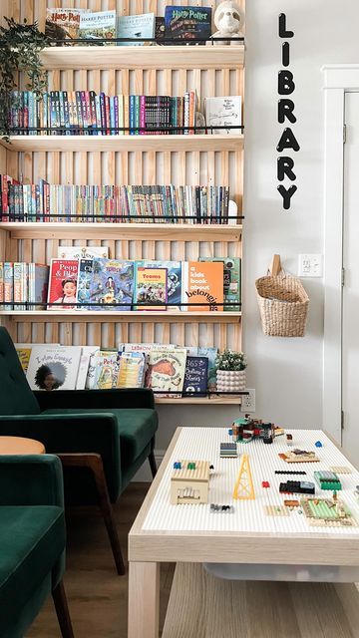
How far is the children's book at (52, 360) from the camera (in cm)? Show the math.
Opposite edges: (27, 367), (78, 367)
Actual size: about 28.0 cm
Size in pixels = 78 - 27 = 51 px
Focal length: about 630 px
Distance = focal length * actual size / size in pixels = 630 * 28.0 / 51 = 345.9 cm
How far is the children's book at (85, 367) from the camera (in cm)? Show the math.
Opposite edges: (90, 346), (84, 389)
Actual size: about 24.2 cm
Size in pixels = sqrt((90 - 84)^2 + (389 - 346)^2) = 43 px
Distance = focal length * actual size / size in pixels = 630 * 24.2 / 43 = 354.6 cm
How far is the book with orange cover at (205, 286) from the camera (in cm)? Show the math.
Opposite edges: (202, 261), (202, 311)
Actual size: about 27.6 cm
Size in pixels = 311 - 261 = 50 px
Distance = focal length * actual size / size in pixels = 630 * 27.6 / 50 = 347.8 cm
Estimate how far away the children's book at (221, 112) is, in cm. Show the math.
Opposite edges: (223, 96), (223, 134)
Actual size: about 21.0 cm
Size in pixels = 134 - 96 = 38 px
Distance = focal length * actual size / size in pixels = 630 * 21.0 / 38 = 348.2 cm
